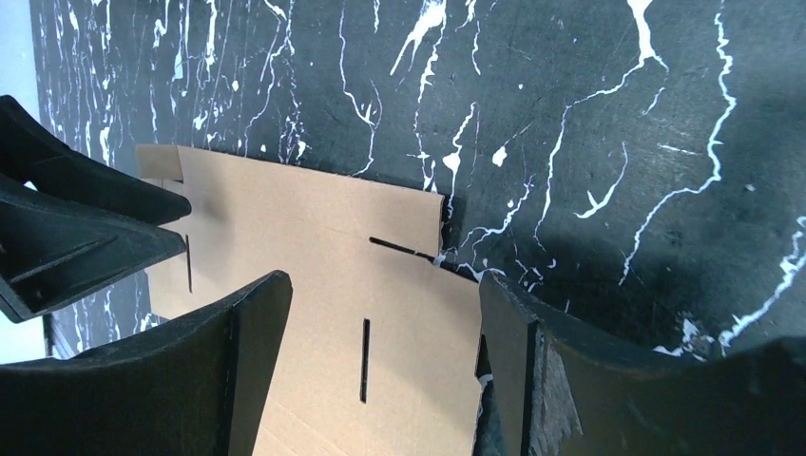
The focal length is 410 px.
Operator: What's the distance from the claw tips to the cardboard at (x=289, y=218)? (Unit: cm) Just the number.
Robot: 11.2
